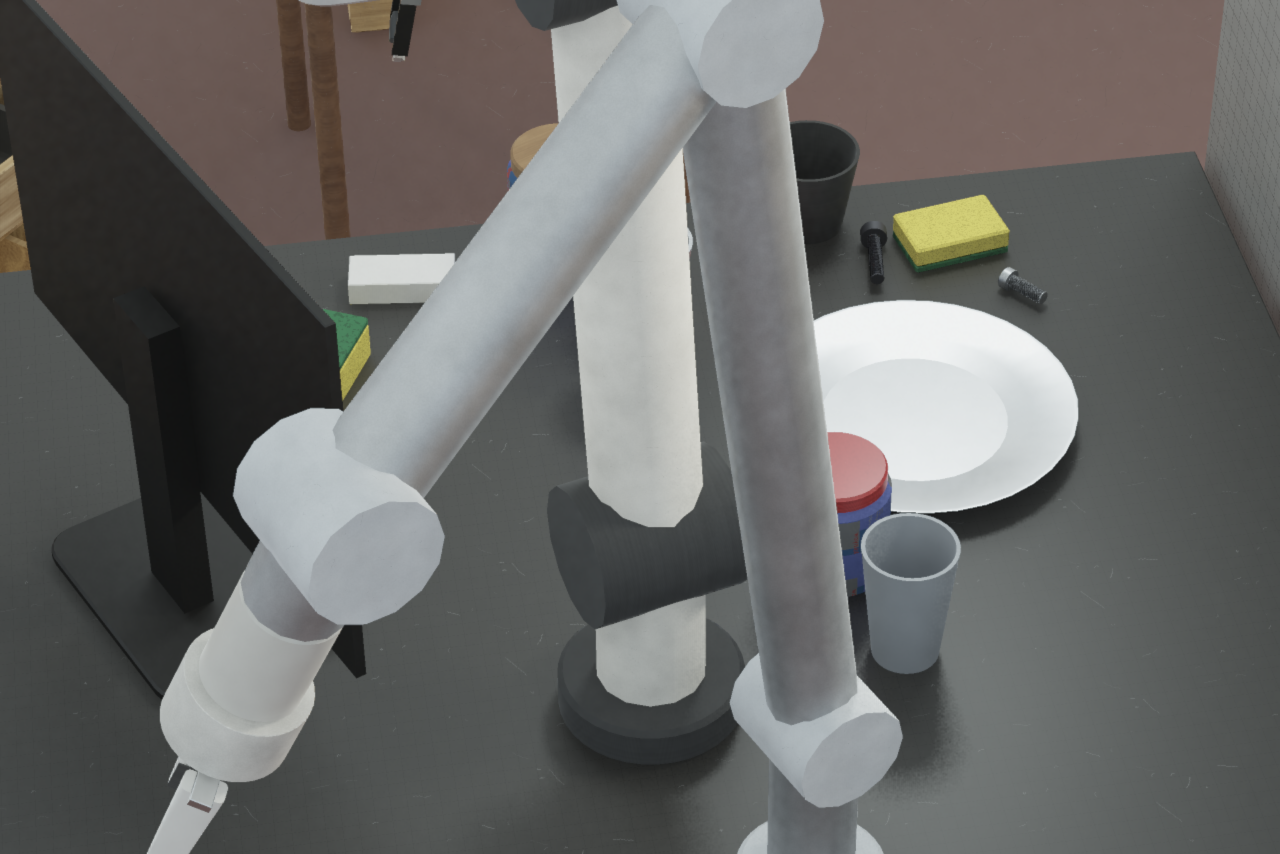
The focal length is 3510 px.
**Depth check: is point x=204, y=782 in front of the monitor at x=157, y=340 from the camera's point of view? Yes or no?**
yes

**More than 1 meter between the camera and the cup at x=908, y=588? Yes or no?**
yes

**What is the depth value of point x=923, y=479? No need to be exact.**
approximately 2.8 meters

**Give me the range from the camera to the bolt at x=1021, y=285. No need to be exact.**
approximately 2.9 meters

